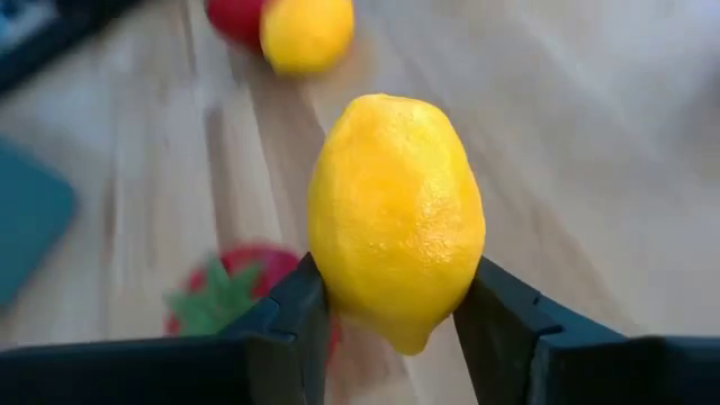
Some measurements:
how wide is the yellow fruit at (x=396, y=219), more than 4 inches?
1) Yes
2) No
2) No
Between the yellow fruit at (x=396, y=219) and the red fruit at (x=239, y=32), which is nearer the lens?
1) the yellow fruit
2) the red fruit
1) the yellow fruit
